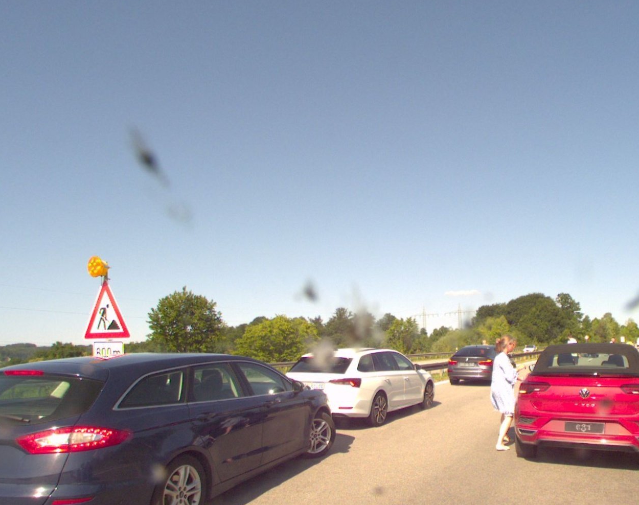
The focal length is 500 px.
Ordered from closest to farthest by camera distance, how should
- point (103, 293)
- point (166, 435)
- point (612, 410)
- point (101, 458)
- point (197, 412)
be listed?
1. point (101, 458)
2. point (166, 435)
3. point (197, 412)
4. point (612, 410)
5. point (103, 293)

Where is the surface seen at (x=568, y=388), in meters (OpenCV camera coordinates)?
(2.97, 1.57, 5.40)

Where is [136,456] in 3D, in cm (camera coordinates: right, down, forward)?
(-133, 150, 367)

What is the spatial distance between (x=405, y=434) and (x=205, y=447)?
4476 mm

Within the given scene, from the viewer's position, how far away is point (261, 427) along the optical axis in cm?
519

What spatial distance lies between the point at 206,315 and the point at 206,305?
31.0 inches

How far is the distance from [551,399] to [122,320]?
702 cm

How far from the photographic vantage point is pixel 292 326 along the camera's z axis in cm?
4785

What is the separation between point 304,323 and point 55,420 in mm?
45399

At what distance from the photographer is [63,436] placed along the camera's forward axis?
3488 mm

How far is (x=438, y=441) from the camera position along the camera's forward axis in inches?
279

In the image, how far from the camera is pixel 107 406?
12.1 ft

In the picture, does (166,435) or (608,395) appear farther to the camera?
(608,395)

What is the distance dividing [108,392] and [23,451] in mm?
667

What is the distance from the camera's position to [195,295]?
41.6 metres

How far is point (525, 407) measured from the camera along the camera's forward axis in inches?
232

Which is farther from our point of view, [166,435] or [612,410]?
[612,410]

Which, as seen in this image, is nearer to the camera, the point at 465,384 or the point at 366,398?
the point at 366,398

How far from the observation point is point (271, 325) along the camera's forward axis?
48.7m

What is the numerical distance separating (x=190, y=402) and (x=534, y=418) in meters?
3.92

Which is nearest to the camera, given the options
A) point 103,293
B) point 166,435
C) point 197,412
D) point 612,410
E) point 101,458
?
point 101,458

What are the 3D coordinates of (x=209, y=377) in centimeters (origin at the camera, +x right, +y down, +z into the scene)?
(-113, 133, 530)

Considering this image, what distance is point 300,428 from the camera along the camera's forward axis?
5927mm
